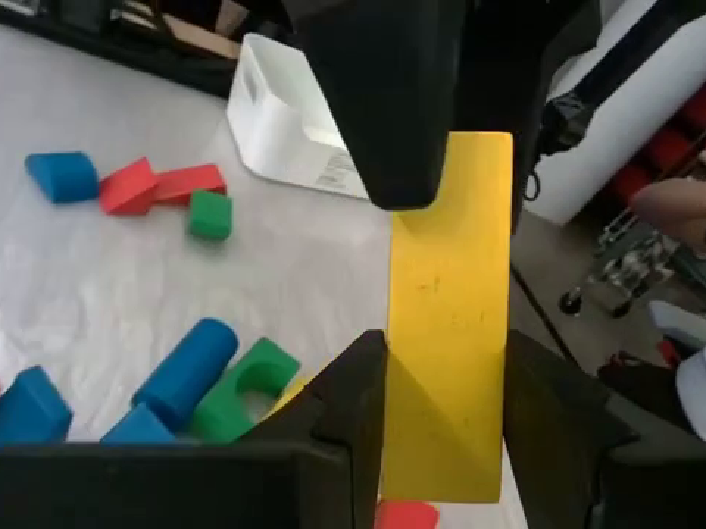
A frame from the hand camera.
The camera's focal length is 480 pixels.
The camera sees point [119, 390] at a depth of 25.9 cm.
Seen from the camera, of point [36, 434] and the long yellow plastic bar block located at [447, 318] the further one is point [36, 434].
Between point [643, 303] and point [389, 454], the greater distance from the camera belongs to point [643, 303].
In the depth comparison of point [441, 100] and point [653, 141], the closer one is point [441, 100].
